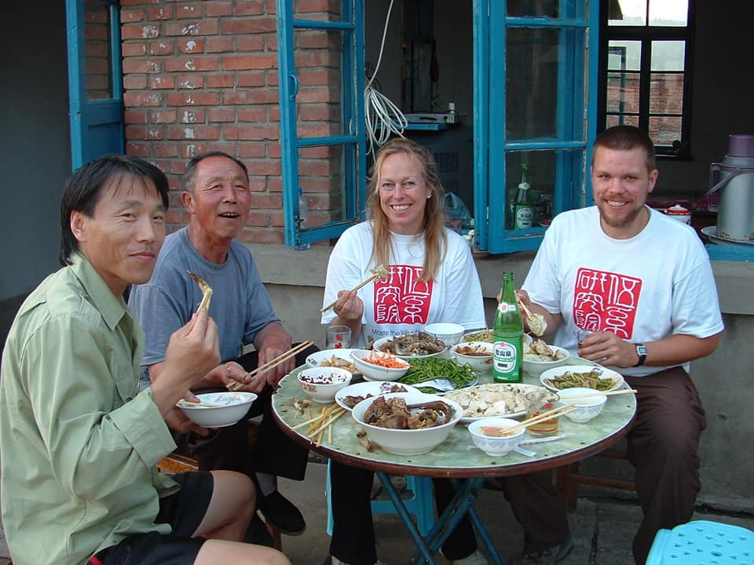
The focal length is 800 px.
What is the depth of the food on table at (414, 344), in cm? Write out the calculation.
Opposite edges: (376, 348), (443, 342)
Real size ≈ 22.4 cm
Size in pixels = √((443 - 376)² + (348 - 342)²) = 67 px
Distance = focal length × real size / size in pixels = 800 × 22.4 / 67 = 267.5 cm
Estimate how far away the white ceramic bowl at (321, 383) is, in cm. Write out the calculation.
Opposite edges: (297, 377), (352, 377)
Real size ≈ 16.4 cm
Size in pixels = 352 - 297 = 55 px
Distance = focal length × real size / size in pixels = 800 × 16.4 / 55 = 238.5 cm
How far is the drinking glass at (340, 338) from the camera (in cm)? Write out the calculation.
Opposite edges: (325, 337), (351, 337)
Real size ≈ 8.7 cm
Size in pixels = 351 - 325 = 26 px
Distance = focal length × real size / size in pixels = 800 × 8.7 / 26 = 267.7 cm
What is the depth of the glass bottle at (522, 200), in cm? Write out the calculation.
Opposite edges: (523, 163), (523, 229)
Real size ≈ 32.1 cm
Size in pixels = 229 - 163 = 66 px
Distance = focal length × real size / size in pixels = 800 × 32.1 / 66 = 389.1 cm
